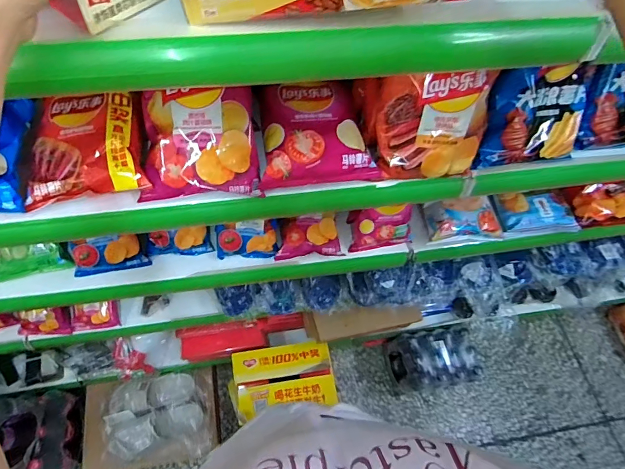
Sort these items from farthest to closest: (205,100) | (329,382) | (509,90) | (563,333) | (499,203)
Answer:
(563,333), (329,382), (499,203), (509,90), (205,100)

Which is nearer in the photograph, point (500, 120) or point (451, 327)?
point (500, 120)

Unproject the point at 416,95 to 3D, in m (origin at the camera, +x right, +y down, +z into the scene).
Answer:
(0.127, -0.174, 0.495)

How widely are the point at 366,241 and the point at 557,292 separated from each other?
1.25 meters

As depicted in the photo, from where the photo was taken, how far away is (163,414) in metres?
1.14

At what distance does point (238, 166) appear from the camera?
50.0 cm

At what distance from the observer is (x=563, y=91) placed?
1.906 ft

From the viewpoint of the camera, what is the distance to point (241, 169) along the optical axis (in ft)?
1.65

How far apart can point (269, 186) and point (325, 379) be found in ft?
2.59

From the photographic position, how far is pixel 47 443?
1.03 metres

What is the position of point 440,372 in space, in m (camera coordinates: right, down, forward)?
(0.424, 0.463, 1.342)

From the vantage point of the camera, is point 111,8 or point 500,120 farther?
point 500,120

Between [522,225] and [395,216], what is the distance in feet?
0.98

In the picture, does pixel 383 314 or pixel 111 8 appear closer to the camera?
pixel 111 8

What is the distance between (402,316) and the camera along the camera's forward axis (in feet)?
4.11

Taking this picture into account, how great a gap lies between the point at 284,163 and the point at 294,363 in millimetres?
784

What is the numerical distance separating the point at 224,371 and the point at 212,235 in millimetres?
849

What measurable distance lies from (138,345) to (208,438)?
0.36 metres

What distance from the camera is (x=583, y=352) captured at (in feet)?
5.86

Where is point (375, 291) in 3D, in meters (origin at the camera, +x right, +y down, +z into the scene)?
(0.151, 0.139, 0.959)

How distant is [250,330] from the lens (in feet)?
3.99

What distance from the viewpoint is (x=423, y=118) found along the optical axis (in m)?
0.51

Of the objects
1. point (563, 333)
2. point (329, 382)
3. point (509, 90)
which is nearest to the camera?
point (509, 90)
